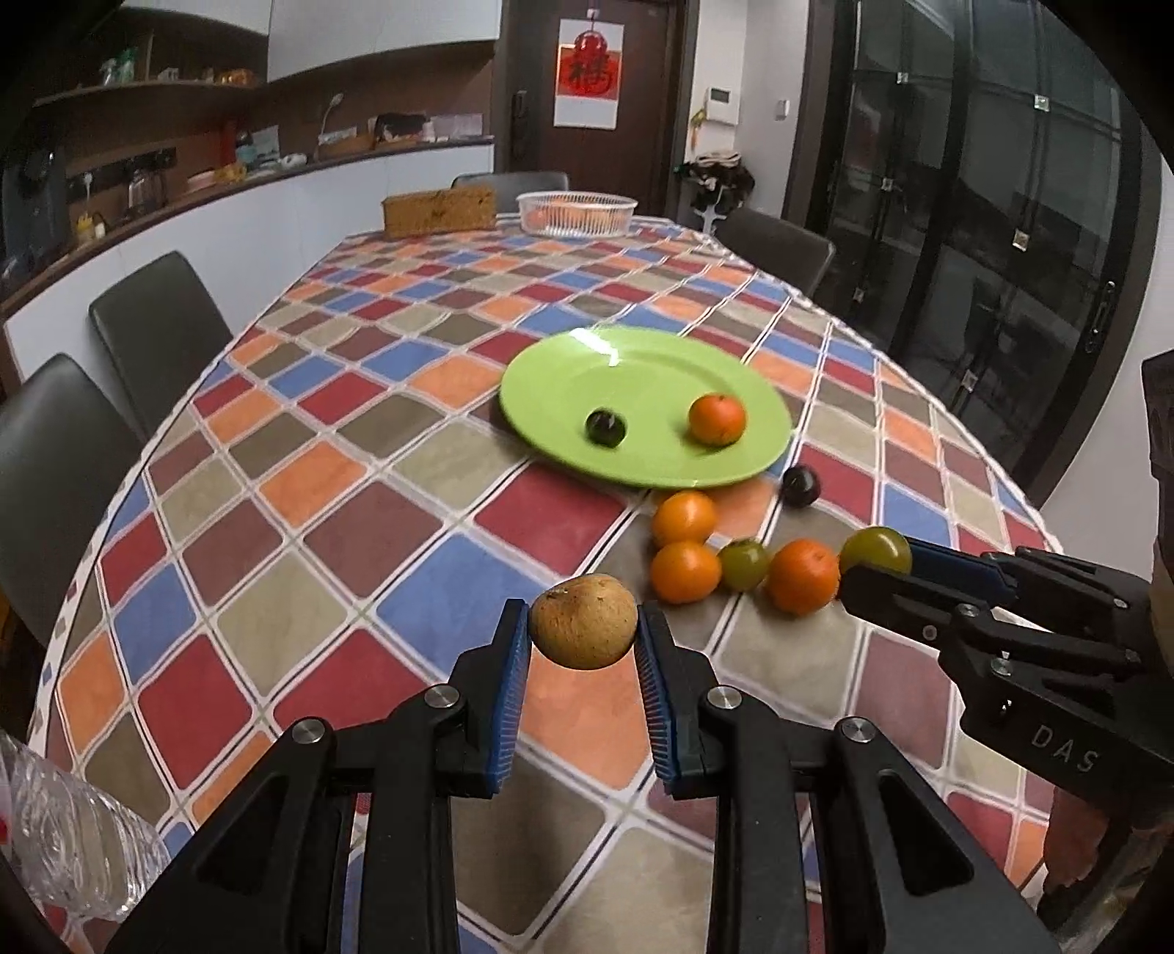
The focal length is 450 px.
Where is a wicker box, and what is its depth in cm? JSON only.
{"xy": [467, 207], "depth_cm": 81.1}
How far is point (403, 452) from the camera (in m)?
0.29
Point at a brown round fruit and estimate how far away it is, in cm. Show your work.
Pixel: (585, 621)
Edges: (529, 621), (636, 621)
Size in the image = 636 - 529 = 107 px
True size ~ 2.8 cm
Distance = focal length * true size / size in the image = 450 * 2.8 / 107 = 11.8 cm
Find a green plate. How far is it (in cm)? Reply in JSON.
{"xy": [633, 372], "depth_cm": 37.4}
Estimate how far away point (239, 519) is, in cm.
23.8
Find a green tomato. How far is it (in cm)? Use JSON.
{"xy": [743, 558], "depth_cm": 21.5}
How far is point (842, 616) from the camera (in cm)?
21.5
